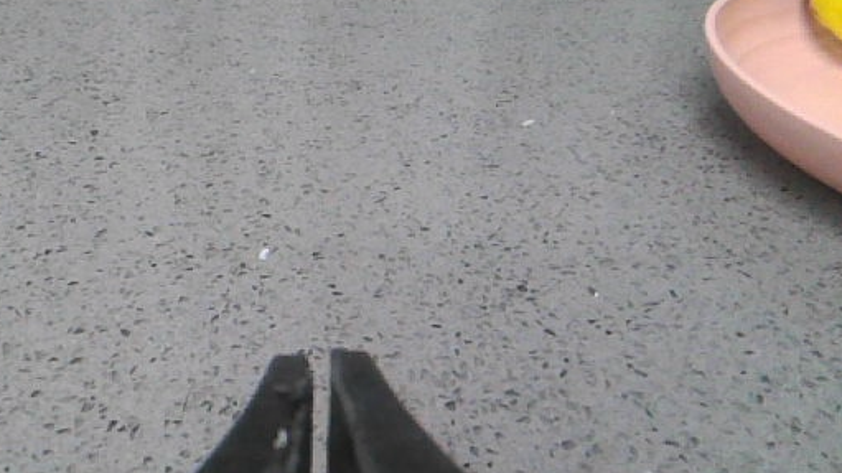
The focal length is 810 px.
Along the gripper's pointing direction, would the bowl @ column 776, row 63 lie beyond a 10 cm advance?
Yes
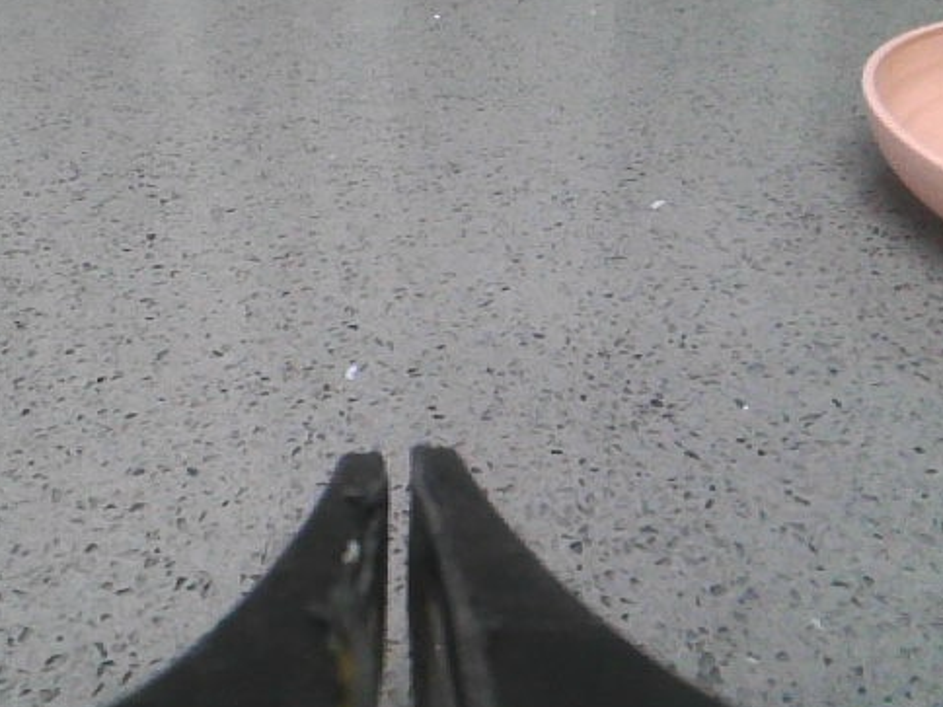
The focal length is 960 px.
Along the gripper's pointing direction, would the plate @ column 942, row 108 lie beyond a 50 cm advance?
No
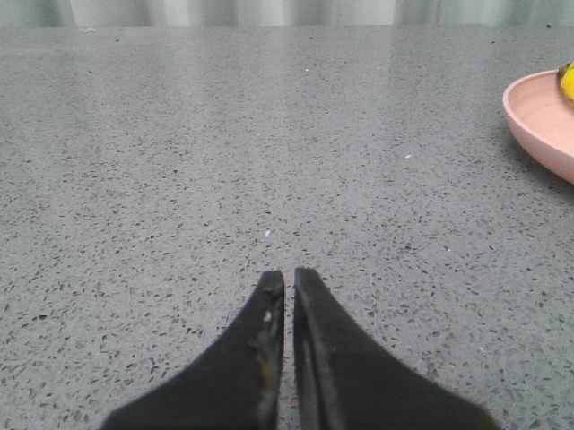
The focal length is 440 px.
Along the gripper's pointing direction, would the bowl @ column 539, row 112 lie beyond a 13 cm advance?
Yes
